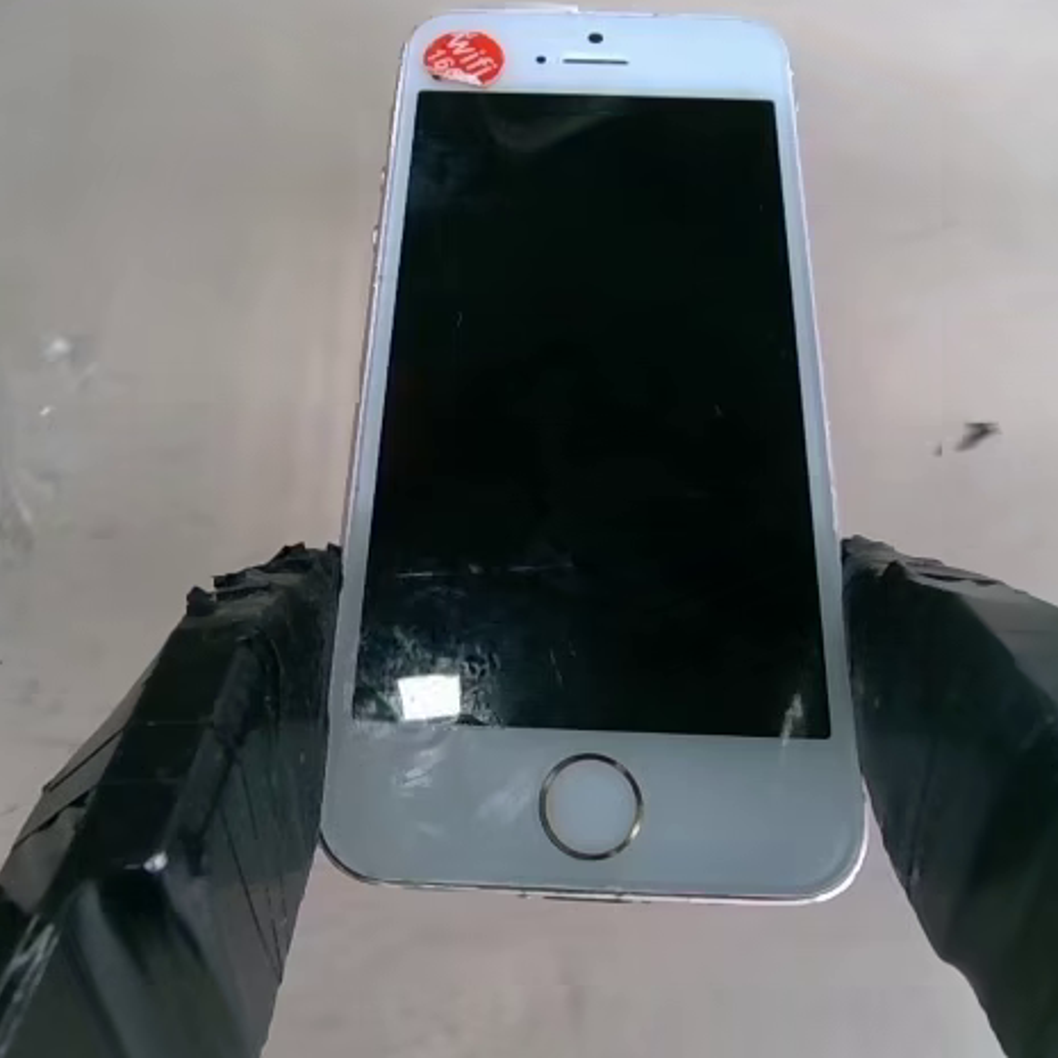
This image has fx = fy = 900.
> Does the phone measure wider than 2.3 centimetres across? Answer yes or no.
yes
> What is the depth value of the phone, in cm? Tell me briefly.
Estimated at 10.6 centimetres.
